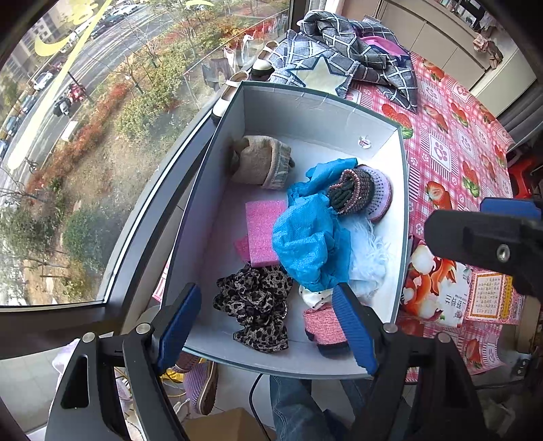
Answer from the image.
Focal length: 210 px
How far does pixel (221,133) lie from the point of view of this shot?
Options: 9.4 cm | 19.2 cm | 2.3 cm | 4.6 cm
19.2 cm
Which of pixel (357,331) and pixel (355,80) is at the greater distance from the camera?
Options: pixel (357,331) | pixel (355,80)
pixel (355,80)
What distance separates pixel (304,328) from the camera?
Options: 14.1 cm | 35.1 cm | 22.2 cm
22.2 cm
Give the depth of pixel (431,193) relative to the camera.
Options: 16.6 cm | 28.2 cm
28.2 cm
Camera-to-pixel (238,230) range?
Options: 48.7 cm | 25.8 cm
25.8 cm
